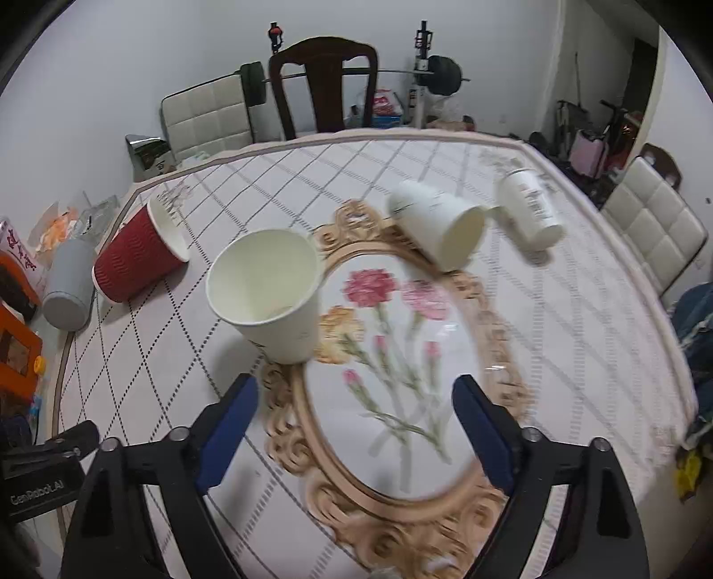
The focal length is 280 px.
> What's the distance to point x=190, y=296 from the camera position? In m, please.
0.250 metres
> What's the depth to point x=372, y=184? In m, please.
0.347 metres
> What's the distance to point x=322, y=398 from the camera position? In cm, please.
19.6 centimetres
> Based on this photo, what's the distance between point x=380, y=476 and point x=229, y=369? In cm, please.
14.6 centimetres
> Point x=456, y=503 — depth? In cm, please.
14.7 centimetres
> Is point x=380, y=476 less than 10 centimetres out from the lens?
No
